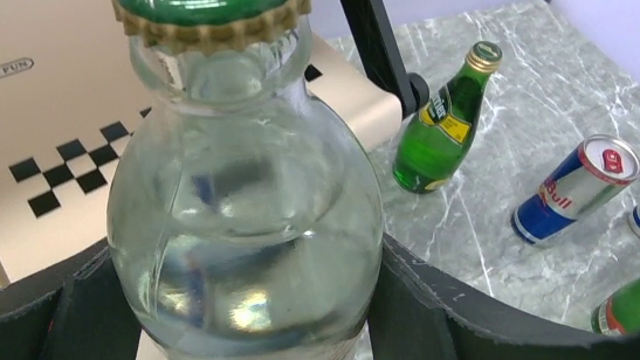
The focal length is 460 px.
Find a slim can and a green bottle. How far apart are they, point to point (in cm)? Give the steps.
Slim can: pixel (603, 164), depth ≈ 39.7 cm
Green bottle: pixel (437, 139), depth ≈ 45.0 cm
Gap across the image ≈ 13.1 cm
Depth gap = 45.0 - 39.7 = 5.3 cm
Total distance = sqrt(gap across the image^2 + depth gap^2) = sqrt(13.1^2 + 5.3^2) = 14.1 cm
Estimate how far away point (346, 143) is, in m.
0.097
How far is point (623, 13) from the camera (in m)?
0.697
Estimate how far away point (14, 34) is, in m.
0.286
